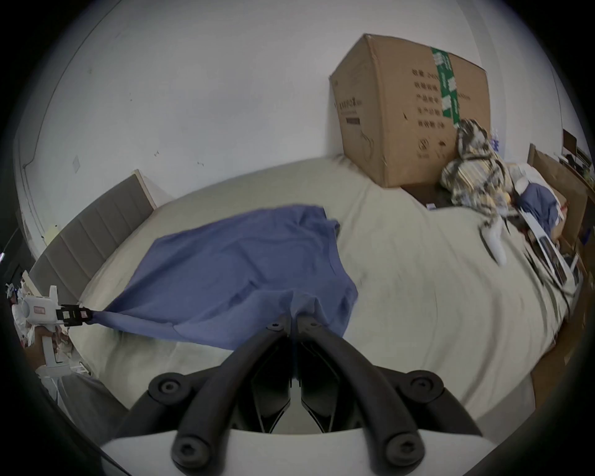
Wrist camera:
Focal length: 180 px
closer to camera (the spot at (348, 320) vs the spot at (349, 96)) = The spot at (348, 320)
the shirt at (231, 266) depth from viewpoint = 30.3 cm
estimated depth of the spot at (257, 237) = 35.5 cm
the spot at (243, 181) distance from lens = 90.6 cm
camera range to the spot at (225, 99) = 77.2 cm
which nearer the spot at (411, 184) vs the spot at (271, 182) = The spot at (411, 184)
